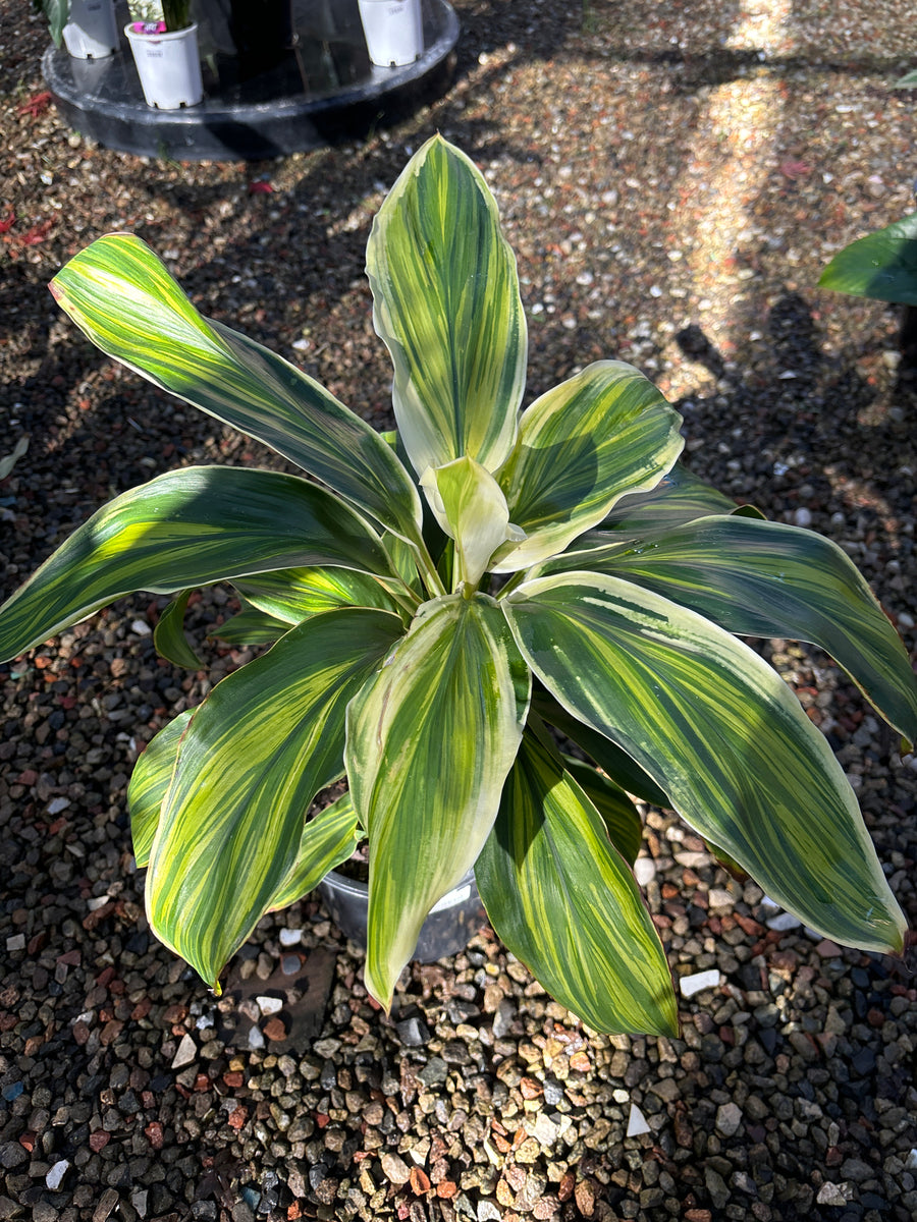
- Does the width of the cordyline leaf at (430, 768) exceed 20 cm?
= No.
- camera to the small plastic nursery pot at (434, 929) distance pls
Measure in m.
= 1.184
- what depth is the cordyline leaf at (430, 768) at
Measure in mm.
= 809
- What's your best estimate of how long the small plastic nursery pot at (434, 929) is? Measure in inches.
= 5.5
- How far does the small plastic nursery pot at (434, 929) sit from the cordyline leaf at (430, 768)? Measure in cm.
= 42.0
